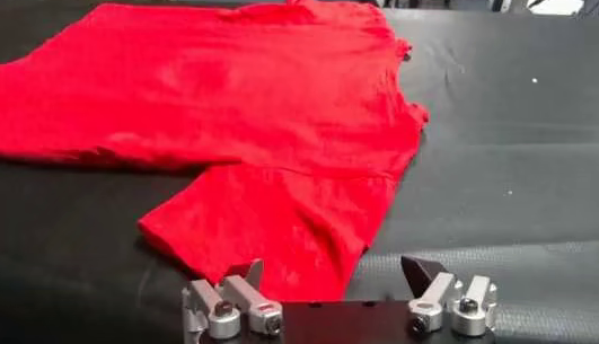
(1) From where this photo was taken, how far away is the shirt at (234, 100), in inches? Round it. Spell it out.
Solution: Sixteen inches
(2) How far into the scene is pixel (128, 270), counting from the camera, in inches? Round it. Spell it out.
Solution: Ten inches
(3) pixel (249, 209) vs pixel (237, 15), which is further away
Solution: Pixel (237, 15)
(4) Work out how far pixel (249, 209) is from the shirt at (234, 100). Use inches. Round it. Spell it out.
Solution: Seven inches
